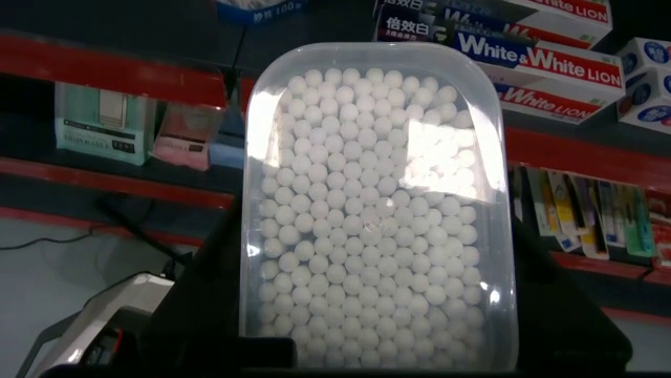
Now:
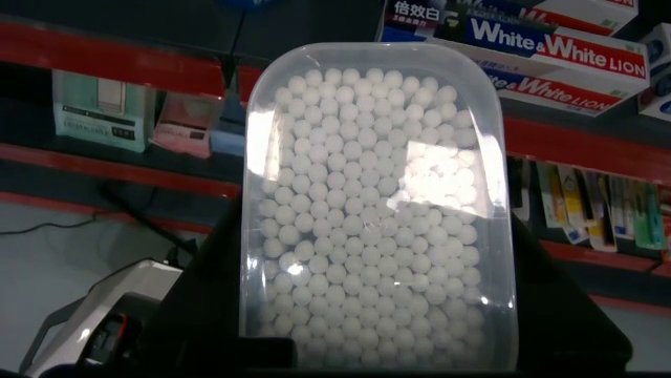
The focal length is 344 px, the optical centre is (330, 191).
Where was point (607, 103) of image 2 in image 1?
[588, 111]
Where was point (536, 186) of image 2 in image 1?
[528, 195]
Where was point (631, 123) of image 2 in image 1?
[612, 130]
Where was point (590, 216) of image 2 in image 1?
[582, 225]
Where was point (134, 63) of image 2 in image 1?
[139, 76]
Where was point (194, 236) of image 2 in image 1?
[190, 250]
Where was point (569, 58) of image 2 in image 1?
[550, 69]
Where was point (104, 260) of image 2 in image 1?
[100, 275]
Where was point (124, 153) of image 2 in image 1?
[123, 166]
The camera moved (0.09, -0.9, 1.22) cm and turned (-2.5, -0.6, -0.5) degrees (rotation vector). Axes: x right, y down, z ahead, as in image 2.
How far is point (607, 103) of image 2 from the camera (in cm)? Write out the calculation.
In image 1: (588, 111)
Lens distortion: too large to triangulate
Estimated depth ≈ 30.2 cm
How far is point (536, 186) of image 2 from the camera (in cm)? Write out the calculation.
In image 1: (528, 195)
Lens distortion: small
Corrected for the turn = (528, 195) rotated by (2.5, 0.6, 0.5) degrees = (533, 182)
Disparity in y = 182 − 186 = -4 px, too small to triangulate
Estimated depth ≈ 73.5 cm
